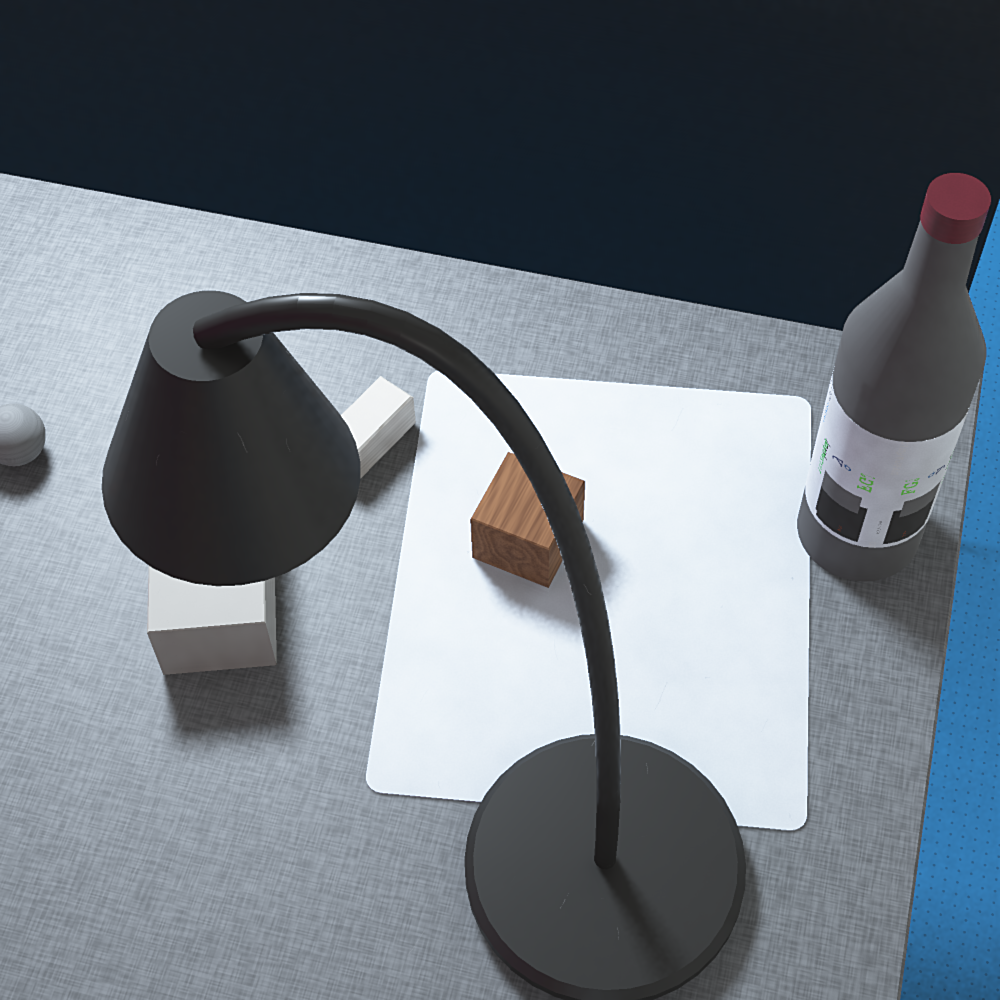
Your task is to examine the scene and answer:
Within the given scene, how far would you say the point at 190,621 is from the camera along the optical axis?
99.6cm

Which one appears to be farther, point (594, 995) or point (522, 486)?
point (522, 486)

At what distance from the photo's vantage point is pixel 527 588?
106.5cm

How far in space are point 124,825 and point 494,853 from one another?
0.212 m

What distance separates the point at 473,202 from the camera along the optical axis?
1.542 meters

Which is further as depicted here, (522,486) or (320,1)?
(320,1)

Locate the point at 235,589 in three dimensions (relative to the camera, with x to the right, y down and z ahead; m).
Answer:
(-0.152, 0.052, 1.007)

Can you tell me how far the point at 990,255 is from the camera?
2021mm

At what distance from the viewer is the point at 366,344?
1169 millimetres

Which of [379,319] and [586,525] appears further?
[586,525]

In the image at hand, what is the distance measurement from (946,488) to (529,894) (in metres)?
0.379

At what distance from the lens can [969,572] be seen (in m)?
1.795

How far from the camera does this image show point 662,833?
96.0cm

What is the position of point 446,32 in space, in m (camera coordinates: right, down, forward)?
(-0.042, -0.370, 1.381)

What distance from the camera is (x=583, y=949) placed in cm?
92.5

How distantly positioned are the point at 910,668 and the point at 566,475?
23.3 centimetres

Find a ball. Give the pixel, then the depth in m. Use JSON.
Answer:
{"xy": [20, 434], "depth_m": 1.091}

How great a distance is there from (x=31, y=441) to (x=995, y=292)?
4.123 ft
